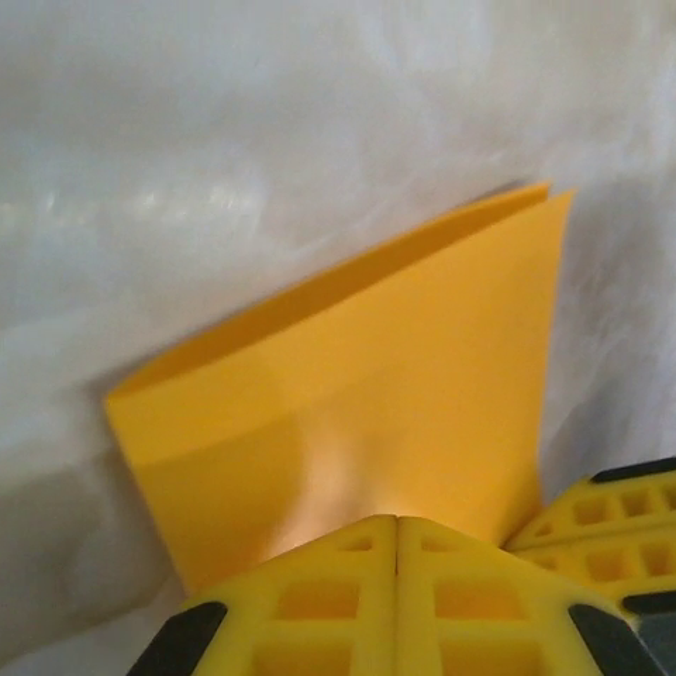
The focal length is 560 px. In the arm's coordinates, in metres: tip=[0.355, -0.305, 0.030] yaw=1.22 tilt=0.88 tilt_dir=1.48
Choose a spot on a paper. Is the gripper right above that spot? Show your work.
Paper: pixel (373, 380)
Going straight down, the gripper lands at: (358, 524)
Offset right in the picture ≈ 0.003 m
Offset up in the picture ≈ 0.027 m
Picture right, in the arm's axes = (cos(yaw), sin(yaw)) = (cos(1.22), sin(1.22)) = (0.344, 0.939)
Picture up, in the arm's axes = (-sin(yaw), cos(yaw)) = (-0.939, 0.344)
Move = offset right × picture right + offset up × picture up = 0.003 × (0.344, 0.939) + 0.027 × (-0.939, 0.344) = (-0.024, 0.012) m
Target = tip + move = (0.355, -0.305) + (-0.024, 0.012) = (0.331, -0.293) m
Distance to move = √((-0.024)² + 0.012²) = 0.027 m
Lined up (within 0.02 m)? 0.027 ≥ 0.02, so no
